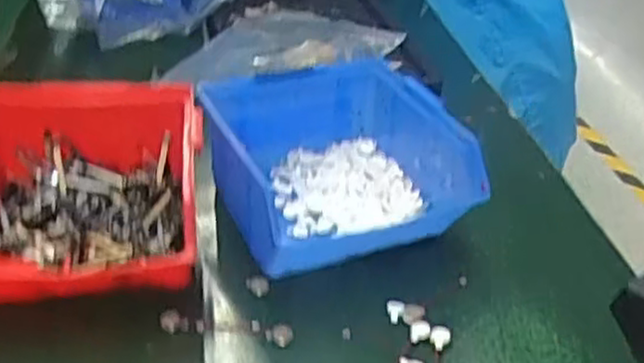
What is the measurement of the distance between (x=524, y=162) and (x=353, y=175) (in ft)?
0.386

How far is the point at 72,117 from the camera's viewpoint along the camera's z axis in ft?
1.396

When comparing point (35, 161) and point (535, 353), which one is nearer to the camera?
point (535, 353)

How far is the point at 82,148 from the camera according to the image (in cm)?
43.3

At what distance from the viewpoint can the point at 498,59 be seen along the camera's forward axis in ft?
2.769

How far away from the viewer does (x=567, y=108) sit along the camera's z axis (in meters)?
0.893

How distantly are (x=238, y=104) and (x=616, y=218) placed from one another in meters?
1.303

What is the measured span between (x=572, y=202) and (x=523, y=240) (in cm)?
5.8

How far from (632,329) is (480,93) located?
32.4 cm

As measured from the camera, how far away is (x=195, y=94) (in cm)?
41.8

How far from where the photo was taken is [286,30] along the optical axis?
0.586m

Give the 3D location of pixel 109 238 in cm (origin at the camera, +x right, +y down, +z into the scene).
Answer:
(-11.1, 3.0, 38.7)

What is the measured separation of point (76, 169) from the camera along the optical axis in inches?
16.35

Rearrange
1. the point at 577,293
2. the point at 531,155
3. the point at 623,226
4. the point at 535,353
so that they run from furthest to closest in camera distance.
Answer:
the point at 623,226 → the point at 531,155 → the point at 577,293 → the point at 535,353

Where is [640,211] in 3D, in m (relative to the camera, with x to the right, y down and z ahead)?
(0.678, 0.063, 1.546)

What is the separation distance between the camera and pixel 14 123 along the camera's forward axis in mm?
419

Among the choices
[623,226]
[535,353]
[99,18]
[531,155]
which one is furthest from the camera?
[623,226]

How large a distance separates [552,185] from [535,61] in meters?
0.426

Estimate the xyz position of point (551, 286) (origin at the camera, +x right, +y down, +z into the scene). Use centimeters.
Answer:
(12.1, 5.5, 38.2)

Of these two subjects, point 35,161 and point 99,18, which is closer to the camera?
point 35,161

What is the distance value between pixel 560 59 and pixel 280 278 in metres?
0.599

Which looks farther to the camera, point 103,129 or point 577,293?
point 103,129

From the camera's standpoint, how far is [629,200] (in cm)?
155.5
